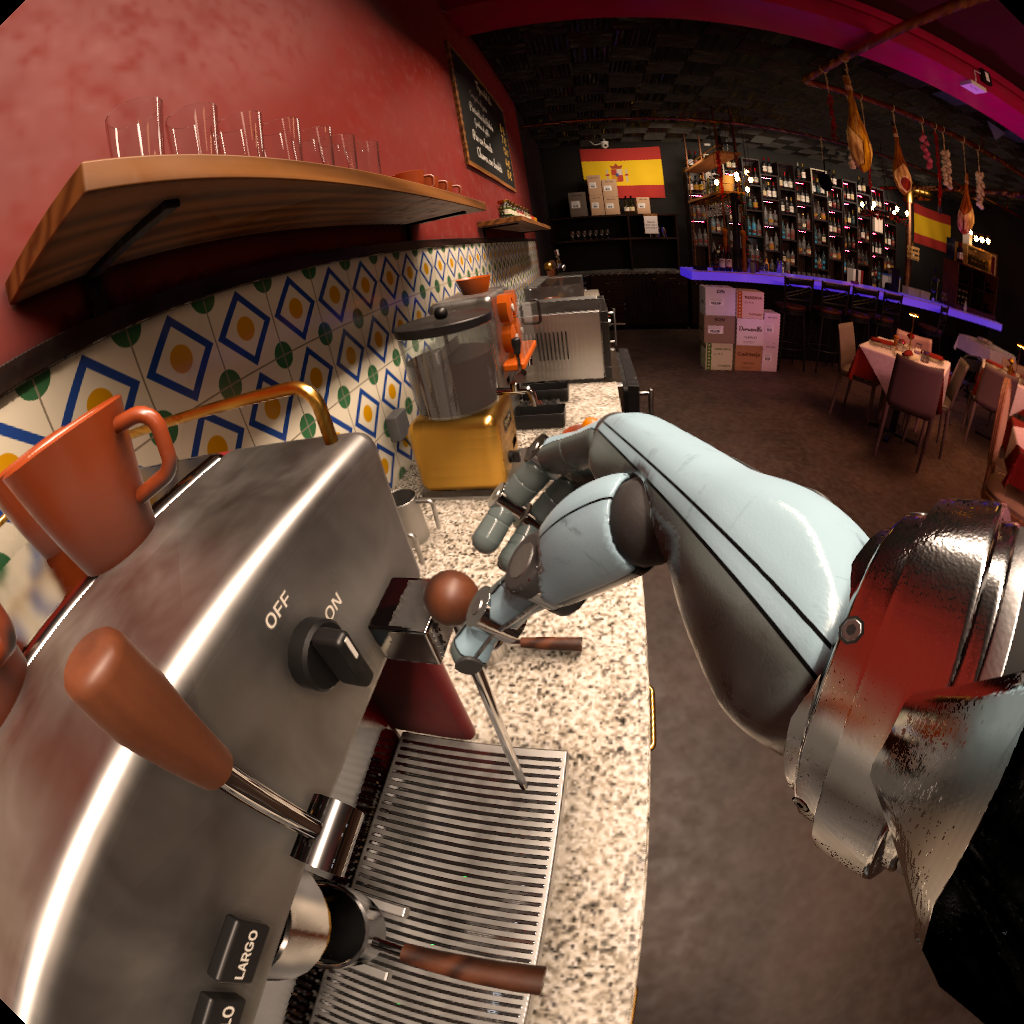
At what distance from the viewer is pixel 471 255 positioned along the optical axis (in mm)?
1768

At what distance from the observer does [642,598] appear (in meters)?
0.684

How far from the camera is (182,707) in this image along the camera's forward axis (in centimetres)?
7.7

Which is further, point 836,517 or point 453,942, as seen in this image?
point 453,942

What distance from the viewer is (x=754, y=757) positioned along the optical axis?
1.123 m

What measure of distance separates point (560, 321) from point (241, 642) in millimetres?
1610

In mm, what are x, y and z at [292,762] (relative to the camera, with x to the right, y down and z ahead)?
(-93, 106, 141)

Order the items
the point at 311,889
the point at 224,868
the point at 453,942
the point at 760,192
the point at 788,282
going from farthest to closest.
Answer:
the point at 760,192, the point at 788,282, the point at 453,942, the point at 311,889, the point at 224,868

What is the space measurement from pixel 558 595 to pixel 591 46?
3874 mm

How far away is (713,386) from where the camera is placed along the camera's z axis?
12.391 ft

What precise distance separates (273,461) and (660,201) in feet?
24.094

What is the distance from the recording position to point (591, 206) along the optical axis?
5143mm

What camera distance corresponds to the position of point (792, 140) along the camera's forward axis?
336.9cm

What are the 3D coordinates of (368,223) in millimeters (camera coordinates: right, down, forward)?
(-370, -745, 881)

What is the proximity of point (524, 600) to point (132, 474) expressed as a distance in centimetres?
20.6

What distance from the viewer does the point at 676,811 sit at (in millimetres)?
1046

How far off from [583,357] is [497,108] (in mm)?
2613

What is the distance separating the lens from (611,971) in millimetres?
245

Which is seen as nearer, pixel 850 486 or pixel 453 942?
pixel 453 942

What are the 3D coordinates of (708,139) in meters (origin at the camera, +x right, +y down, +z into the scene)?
(2.926, -5.546, 4.123)

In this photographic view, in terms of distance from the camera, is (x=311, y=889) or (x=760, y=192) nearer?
(x=311, y=889)

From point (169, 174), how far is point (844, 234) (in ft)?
27.068

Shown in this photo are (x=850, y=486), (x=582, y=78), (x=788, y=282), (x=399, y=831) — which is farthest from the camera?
(x=788, y=282)
